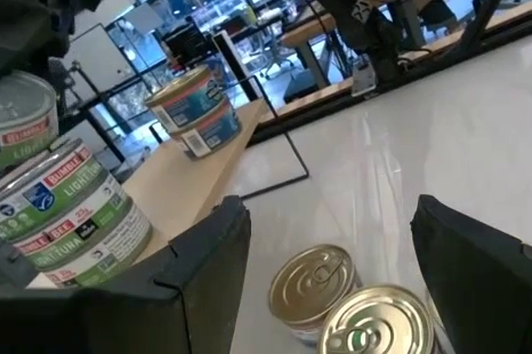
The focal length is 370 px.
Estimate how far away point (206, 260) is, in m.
0.069
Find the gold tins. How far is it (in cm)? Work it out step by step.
Pixel: (315, 284)
Opposite edges: (285, 323), (338, 247)
Size in pixels = sqrt((338 - 285)^2 + (323 - 247)^2) = 93 px
Real size ≈ 8.4 cm
Depth = focal length * real size / size in pixels = 370 * 8.4 / 93 = 33.4 cm
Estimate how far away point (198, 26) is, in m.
3.939
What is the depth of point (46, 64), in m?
0.340
